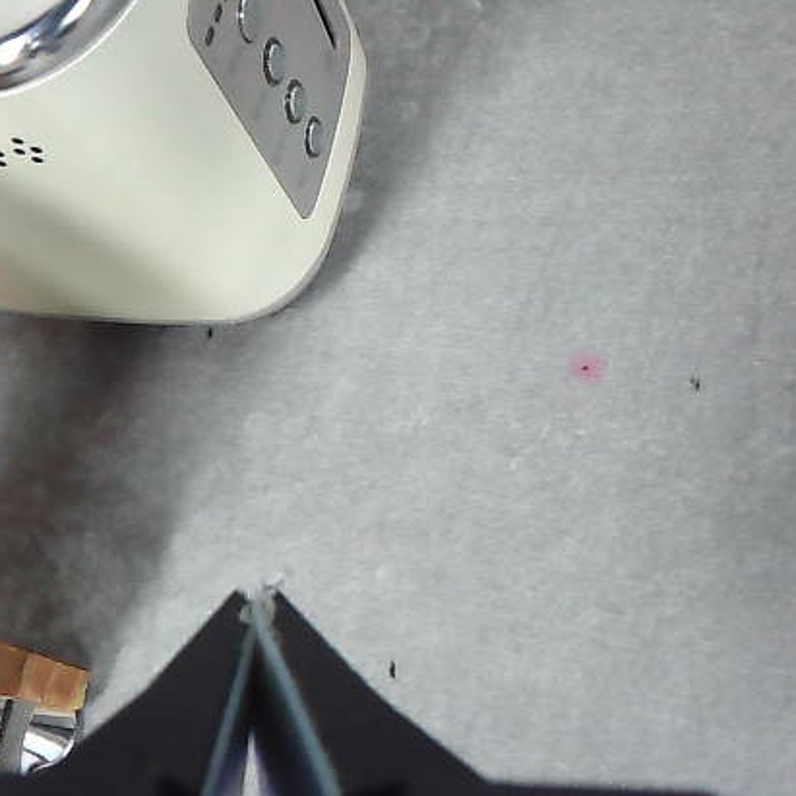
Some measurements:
TCP delta to the toaster at pixel (24, 190): left: 8cm, then up: 5cm, then forward: 16cm
